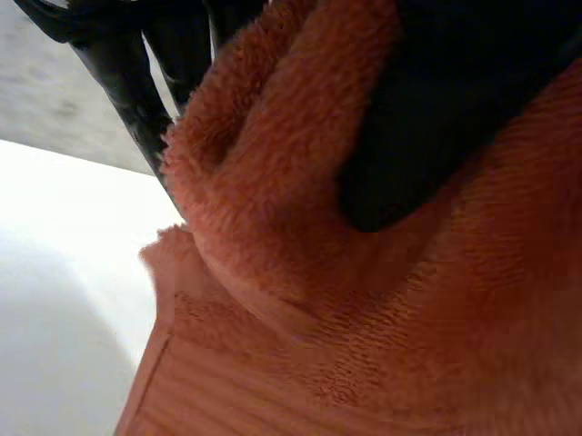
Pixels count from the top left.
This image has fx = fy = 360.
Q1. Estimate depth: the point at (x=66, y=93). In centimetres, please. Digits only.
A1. 53.3

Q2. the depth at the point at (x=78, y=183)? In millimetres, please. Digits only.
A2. 490

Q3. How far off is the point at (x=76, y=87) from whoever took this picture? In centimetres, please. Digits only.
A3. 53.9

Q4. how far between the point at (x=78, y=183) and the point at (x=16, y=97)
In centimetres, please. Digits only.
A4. 15.1

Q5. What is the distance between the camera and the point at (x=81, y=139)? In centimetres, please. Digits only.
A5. 57.8

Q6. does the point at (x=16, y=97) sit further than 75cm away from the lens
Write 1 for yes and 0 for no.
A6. 0

